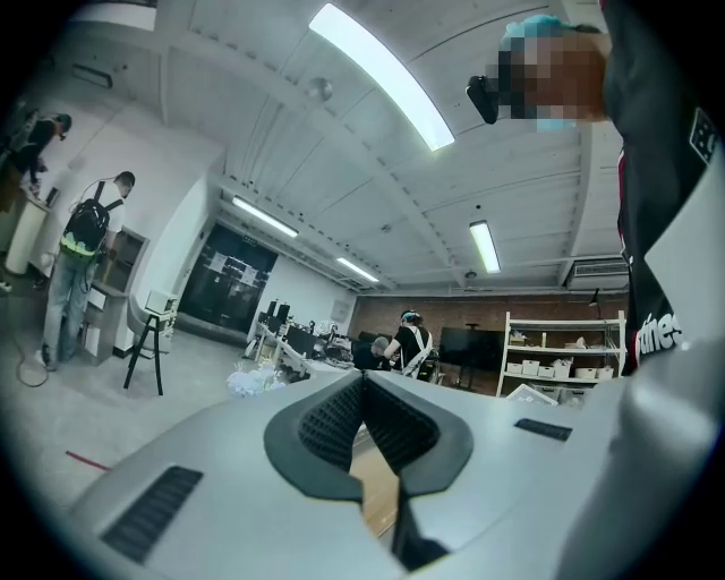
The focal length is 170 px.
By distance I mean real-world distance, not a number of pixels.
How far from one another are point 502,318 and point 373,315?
3.926 meters

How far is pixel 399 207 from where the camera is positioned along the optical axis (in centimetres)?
217.2

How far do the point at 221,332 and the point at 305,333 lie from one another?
3.838 meters

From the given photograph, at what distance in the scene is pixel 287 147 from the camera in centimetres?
176.0

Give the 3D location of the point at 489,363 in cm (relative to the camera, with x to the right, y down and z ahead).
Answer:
(267.6, 156.6, 295.5)

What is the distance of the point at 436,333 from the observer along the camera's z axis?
168.12 inches

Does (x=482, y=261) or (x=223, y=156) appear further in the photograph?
(x=482, y=261)

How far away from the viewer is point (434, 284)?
476.8 centimetres

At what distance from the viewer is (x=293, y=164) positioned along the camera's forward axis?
202.8cm

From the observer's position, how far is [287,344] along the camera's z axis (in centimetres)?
214.9

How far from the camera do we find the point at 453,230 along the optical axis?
2.558m

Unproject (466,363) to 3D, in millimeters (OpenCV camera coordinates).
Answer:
(2276, 1637, 3264)

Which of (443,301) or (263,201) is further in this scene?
(443,301)

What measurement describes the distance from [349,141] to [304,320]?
4828 mm

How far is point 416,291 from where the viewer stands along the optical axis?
507.5 cm

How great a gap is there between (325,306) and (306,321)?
81.7 cm

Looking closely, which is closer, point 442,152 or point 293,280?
point 442,152
